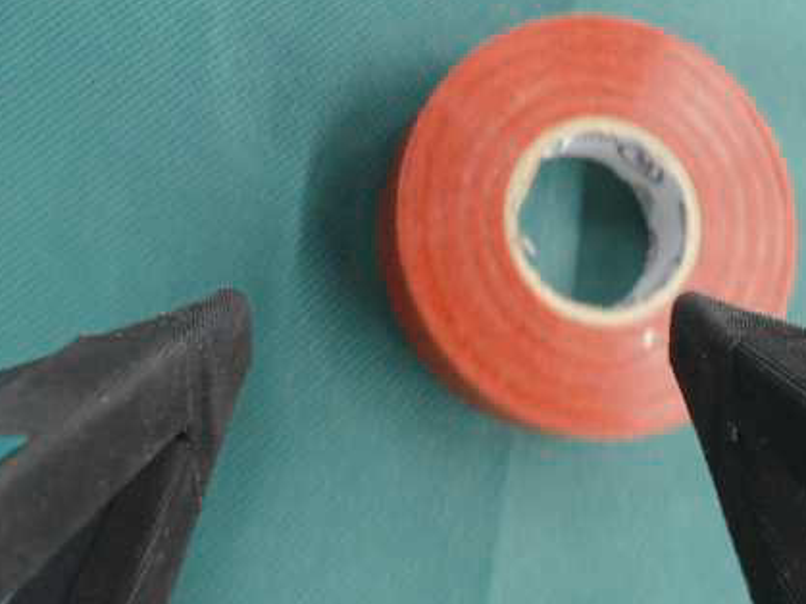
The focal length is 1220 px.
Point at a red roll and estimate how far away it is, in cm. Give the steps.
Location: (616, 93)
Endpoints: (445, 378), (727, 74)
Apparent span = √((727 − 445)² + (378 − 74)²) = 415 px
True span ≈ 7.3 cm
Distance = focal length × true span ÷ apparent span = 1220 × 7.3 ÷ 415 = 21.5 cm
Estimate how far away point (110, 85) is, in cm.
21.4
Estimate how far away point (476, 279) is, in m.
0.202
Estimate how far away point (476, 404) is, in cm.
21.3
